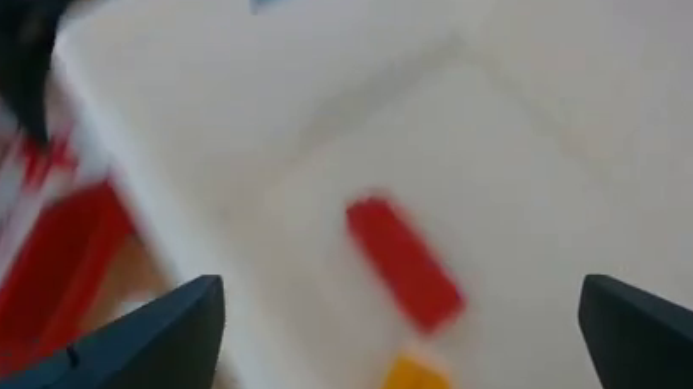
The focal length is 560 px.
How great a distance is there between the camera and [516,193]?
42.6 centimetres

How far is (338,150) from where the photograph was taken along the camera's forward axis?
1.495 ft

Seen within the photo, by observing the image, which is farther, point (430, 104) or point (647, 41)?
point (430, 104)

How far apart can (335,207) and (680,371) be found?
366mm

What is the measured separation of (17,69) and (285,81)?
0.166m

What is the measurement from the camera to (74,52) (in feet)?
0.877

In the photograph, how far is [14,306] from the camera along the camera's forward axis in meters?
0.366

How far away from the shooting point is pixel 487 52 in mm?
462

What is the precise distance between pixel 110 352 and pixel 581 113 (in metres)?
0.411

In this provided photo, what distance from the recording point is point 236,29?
324 mm

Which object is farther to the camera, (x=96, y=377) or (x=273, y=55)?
(x=273, y=55)

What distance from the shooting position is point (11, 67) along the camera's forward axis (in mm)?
349

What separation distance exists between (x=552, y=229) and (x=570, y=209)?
2.3 centimetres

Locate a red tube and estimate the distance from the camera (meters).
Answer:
[403, 263], 0.402 meters

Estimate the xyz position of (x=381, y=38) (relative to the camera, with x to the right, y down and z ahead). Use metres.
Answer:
(0.026, -0.115, 0.411)

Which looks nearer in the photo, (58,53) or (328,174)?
(58,53)

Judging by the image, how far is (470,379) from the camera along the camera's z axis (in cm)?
37.5

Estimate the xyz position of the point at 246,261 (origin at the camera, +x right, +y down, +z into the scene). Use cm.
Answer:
(-7.7, 5.3, 43.2)
